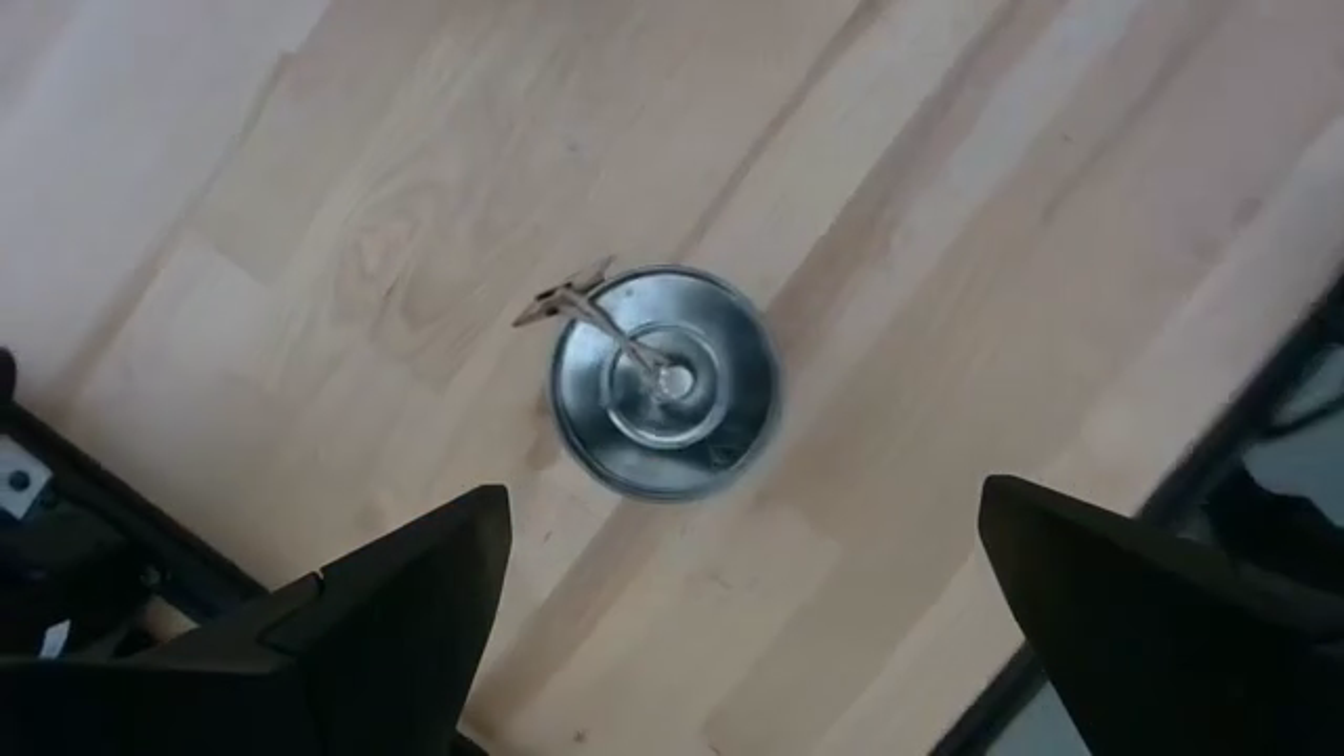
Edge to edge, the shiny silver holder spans 0.073 m.
